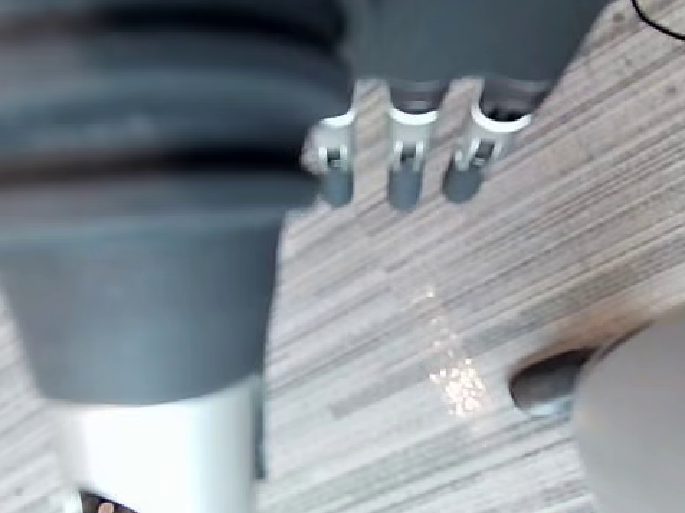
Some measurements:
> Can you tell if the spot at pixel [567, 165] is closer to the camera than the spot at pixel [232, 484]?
Nope
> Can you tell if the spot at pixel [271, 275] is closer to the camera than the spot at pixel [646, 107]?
Yep
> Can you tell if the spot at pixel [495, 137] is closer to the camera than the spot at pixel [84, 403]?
Nope
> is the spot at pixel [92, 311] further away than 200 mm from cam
Nope
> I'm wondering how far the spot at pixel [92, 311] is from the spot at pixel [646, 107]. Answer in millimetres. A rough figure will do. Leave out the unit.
695
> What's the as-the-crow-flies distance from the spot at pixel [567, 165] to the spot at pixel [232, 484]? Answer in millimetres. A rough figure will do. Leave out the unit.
619
